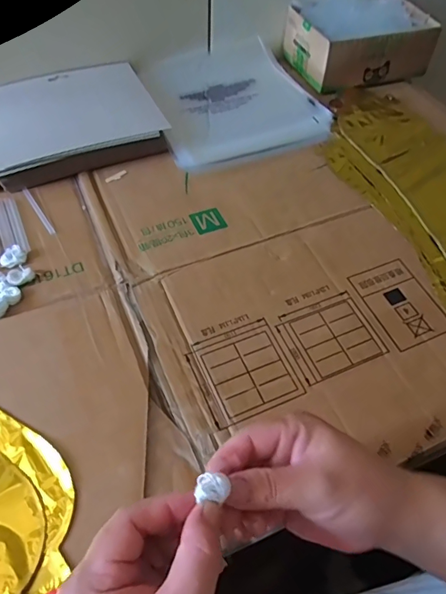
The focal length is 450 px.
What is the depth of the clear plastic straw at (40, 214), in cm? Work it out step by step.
Endpoints: (23, 188), (54, 235)
Actual size: about 6.0 cm
Apparent size = sqrt((54 - 23)^2 + (235 - 188)^2) = 56 px
Distance = focal length * actual size / apparent size = 450 * 6.0 / 56 = 48.2 cm
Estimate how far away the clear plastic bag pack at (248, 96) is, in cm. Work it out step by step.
Endpoints: (172, 153), (332, 112)
Actual size: about 22.2 cm
Apparent size = sqrt((332 - 172)^2 + (153 - 112)^2) = 165 px
Distance = focal length * actual size / apparent size = 450 * 22.2 / 165 = 60.5 cm
